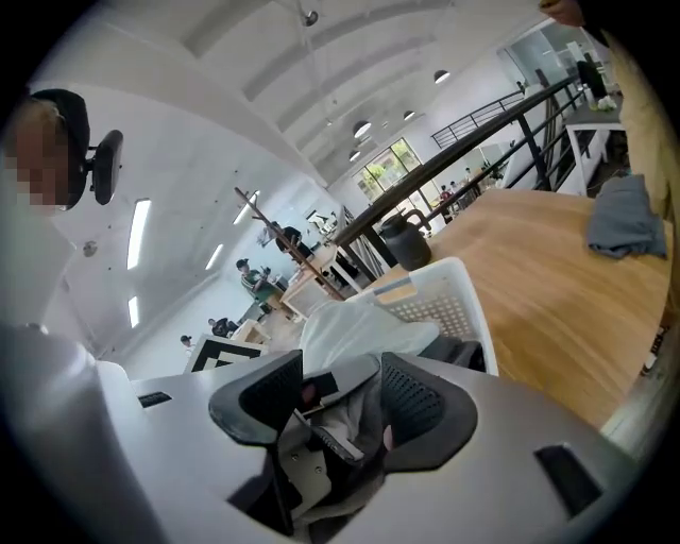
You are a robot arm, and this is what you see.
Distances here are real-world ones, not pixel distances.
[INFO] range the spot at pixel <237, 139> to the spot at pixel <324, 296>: 3.68 m
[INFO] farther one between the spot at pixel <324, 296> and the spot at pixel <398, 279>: the spot at pixel <324, 296>
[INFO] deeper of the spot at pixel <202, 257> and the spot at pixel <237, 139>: the spot at pixel <202, 257>
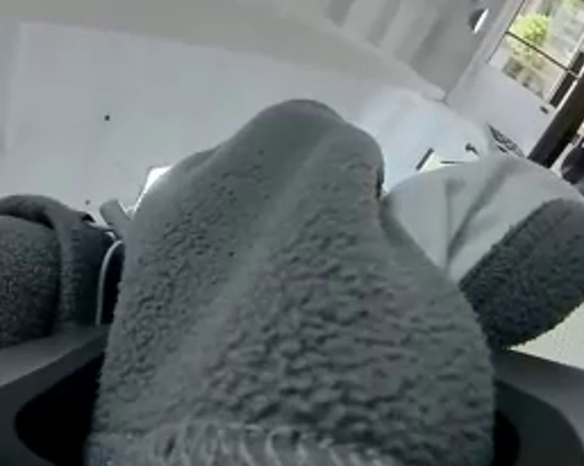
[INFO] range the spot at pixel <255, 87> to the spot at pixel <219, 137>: 0.77 m
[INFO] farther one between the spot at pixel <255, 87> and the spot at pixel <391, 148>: the spot at pixel <391, 148>
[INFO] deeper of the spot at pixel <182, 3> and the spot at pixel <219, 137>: the spot at pixel <219, 137>
